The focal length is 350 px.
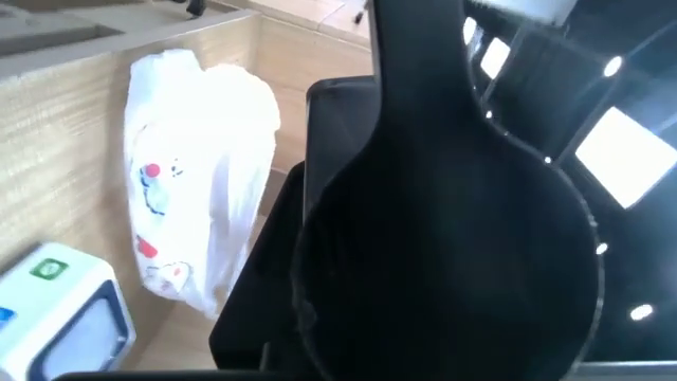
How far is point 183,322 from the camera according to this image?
61.2 centimetres

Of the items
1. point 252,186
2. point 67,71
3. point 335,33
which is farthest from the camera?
point 335,33

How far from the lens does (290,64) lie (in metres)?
0.720

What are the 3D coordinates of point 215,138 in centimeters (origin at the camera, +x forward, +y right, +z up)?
(36.2, -12.9, 5.3)

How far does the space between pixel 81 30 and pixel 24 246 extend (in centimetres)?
24.5

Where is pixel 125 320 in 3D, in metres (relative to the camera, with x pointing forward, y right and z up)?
(0.321, -0.199, -0.123)

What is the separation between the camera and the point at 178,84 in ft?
1.072

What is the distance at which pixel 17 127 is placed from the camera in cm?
22.8

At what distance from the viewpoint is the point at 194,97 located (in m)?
0.334

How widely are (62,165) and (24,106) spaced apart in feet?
0.205

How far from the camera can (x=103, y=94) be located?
29.7cm

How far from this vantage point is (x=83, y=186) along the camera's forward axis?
307mm

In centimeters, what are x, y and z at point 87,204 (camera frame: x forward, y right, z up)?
(32.0, -23.4, -1.5)

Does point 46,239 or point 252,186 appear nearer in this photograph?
point 46,239

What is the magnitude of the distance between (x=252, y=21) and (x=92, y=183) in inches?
17.24

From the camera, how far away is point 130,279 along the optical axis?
0.447 m

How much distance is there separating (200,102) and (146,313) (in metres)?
0.376

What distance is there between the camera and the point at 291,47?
70.3 centimetres

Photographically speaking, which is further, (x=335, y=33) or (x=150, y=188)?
(x=335, y=33)

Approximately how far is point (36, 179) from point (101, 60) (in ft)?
0.348

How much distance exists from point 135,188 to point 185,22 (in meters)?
0.239

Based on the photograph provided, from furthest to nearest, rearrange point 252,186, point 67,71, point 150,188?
point 252,186 > point 150,188 > point 67,71

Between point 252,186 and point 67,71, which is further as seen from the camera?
point 252,186
